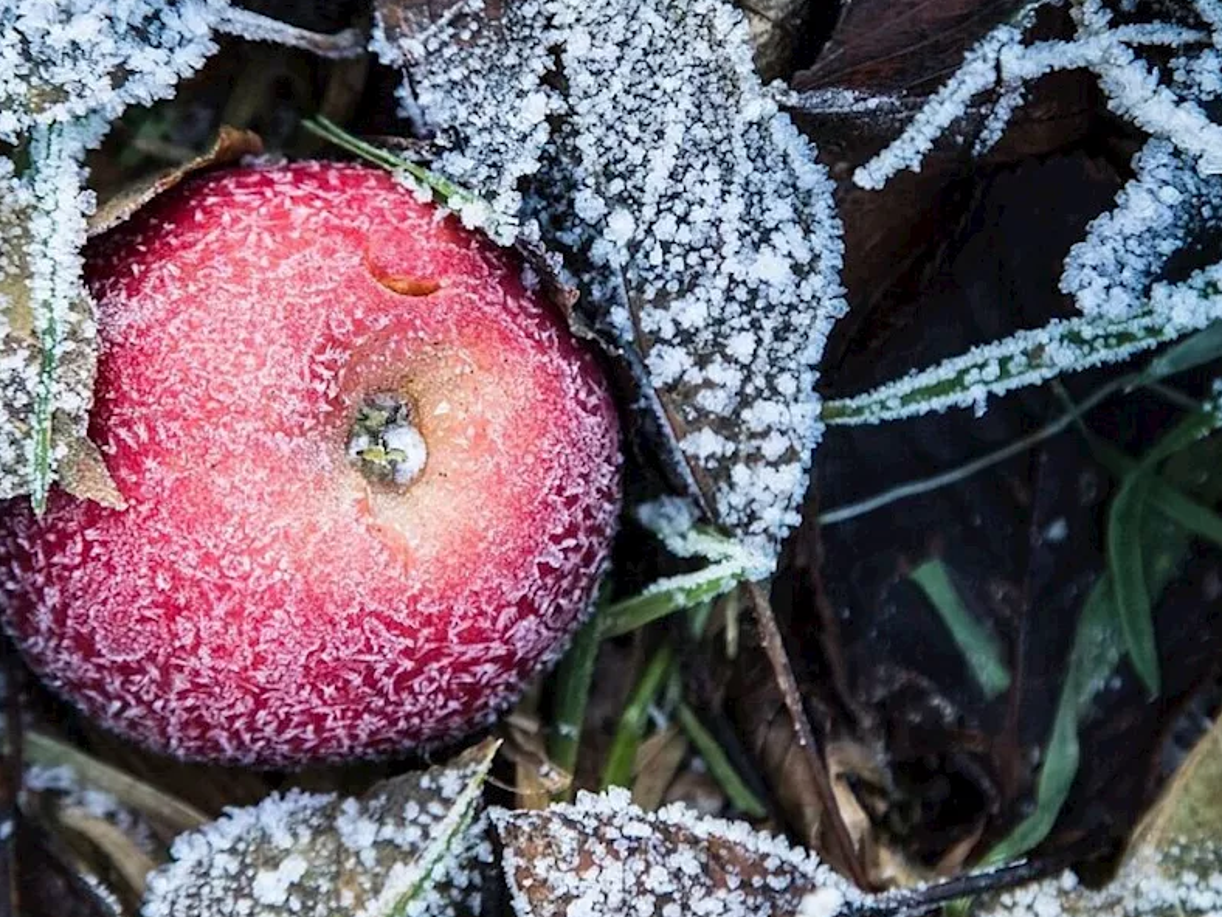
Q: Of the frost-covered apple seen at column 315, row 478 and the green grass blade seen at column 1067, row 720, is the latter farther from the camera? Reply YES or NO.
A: YES
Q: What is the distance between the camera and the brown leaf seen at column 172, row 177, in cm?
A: about 26.8 cm
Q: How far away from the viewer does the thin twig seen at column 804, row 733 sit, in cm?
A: about 28.6 cm
